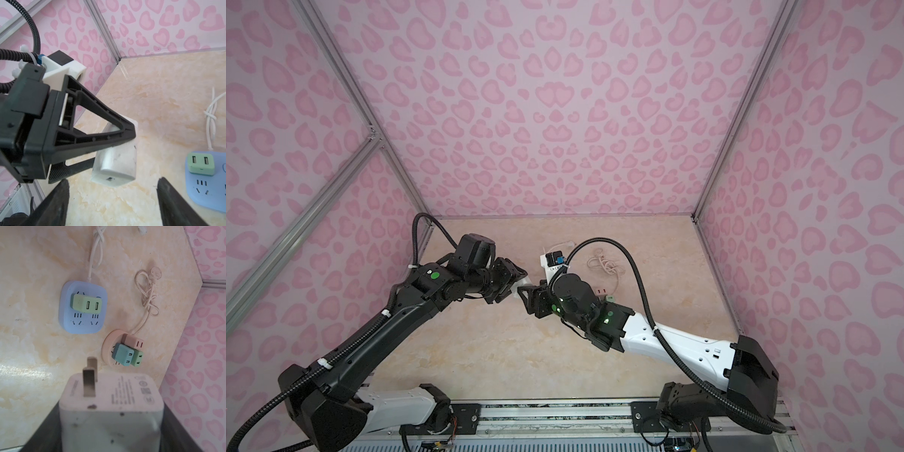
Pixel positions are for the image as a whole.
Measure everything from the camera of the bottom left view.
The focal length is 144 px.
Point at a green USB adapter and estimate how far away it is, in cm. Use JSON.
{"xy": [86, 305], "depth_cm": 23.9}
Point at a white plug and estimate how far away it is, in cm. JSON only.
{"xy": [110, 408], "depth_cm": 7.2}
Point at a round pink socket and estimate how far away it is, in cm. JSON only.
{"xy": [108, 344], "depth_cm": 37.5}
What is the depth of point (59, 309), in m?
0.281
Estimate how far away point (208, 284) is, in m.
0.740
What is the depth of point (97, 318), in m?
0.317
